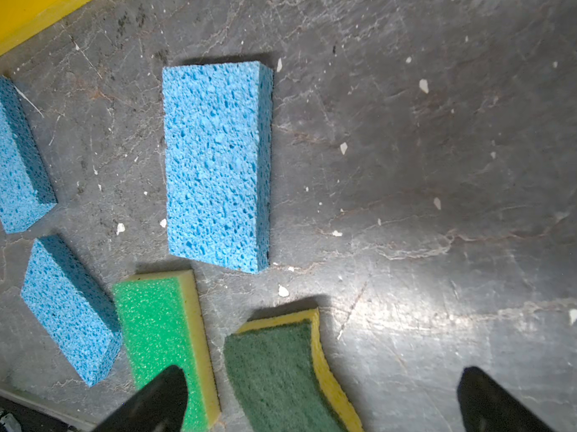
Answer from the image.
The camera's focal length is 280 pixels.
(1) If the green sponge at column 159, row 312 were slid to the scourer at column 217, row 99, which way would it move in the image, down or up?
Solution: up
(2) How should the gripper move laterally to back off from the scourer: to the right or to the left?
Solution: right
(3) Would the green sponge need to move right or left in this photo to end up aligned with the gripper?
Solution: right
